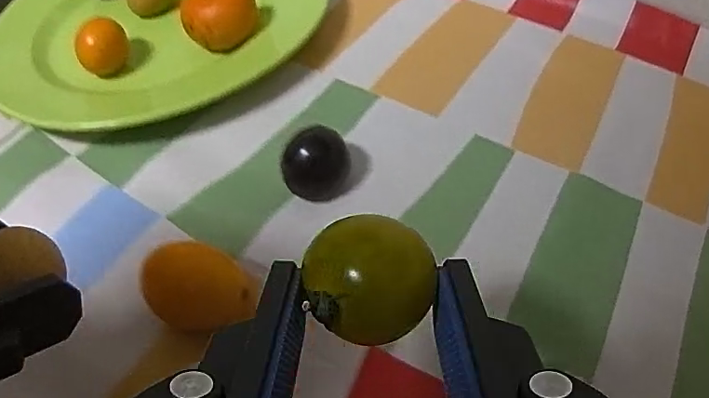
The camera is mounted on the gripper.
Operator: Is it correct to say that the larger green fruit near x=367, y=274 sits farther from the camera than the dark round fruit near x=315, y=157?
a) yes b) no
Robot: b)
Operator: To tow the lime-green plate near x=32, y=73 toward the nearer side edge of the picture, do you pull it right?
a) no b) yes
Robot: a)
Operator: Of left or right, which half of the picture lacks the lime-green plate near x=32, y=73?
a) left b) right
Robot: b)
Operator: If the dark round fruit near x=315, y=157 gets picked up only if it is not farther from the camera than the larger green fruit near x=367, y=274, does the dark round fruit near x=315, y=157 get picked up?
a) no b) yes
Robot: a)
